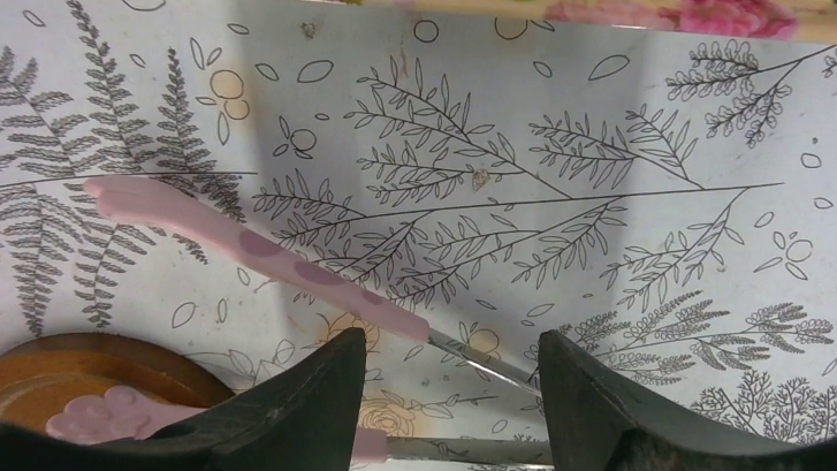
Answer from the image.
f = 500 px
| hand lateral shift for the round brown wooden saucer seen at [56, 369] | left: 0.126 m |
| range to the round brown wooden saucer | 0.158 m |
